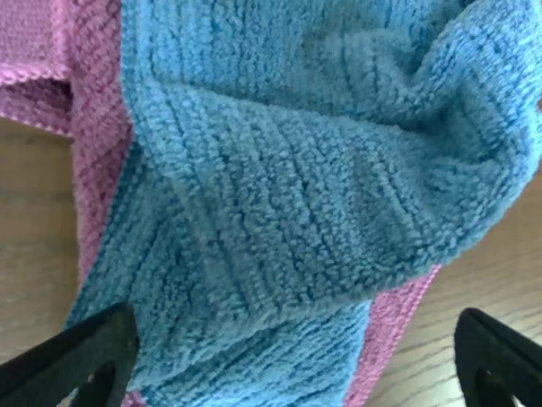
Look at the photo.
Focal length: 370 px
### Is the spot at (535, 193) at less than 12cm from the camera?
no

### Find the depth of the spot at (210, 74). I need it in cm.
10.3cm

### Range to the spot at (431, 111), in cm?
10.0cm

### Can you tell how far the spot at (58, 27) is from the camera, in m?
0.096m

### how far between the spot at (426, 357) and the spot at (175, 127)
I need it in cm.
15.3cm

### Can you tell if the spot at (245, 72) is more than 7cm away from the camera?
yes

